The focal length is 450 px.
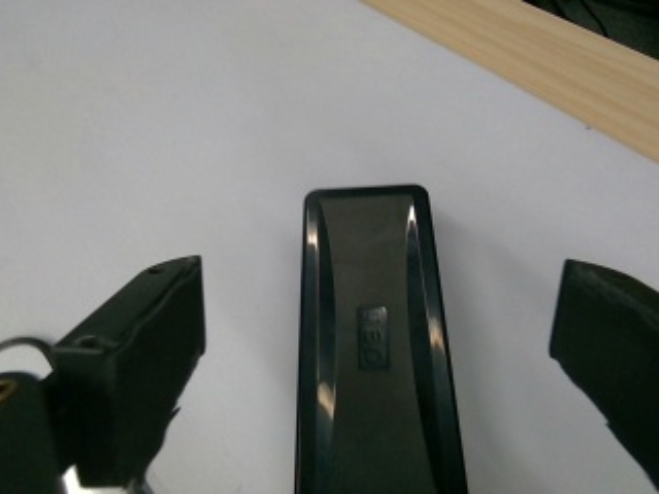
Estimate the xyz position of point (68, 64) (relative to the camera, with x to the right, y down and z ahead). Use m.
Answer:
(-0.163, -0.115, 0.280)

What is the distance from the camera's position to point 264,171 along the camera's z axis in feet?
0.721

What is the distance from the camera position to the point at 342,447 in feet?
0.422

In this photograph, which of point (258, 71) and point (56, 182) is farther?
point (258, 71)

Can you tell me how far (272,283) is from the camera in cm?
18.9

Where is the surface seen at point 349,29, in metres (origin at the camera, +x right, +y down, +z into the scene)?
(0.012, -0.131, 0.268)

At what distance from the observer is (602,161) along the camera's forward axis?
0.664 feet

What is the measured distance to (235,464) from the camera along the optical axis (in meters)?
0.155

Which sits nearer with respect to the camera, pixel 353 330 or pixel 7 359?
pixel 353 330

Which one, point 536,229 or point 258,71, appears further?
point 258,71

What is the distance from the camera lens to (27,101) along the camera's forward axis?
0.266m

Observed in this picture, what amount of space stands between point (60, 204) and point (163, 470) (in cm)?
14.1

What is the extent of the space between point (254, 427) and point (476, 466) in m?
0.077

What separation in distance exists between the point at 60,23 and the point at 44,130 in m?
0.104

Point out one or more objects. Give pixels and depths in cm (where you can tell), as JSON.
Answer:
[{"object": "eraser", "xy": [375, 340], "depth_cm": 14.3}, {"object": "pale band", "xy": [618, 93]}]

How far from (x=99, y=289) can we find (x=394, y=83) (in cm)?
17.9

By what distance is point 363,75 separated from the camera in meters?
0.247

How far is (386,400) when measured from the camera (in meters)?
0.134
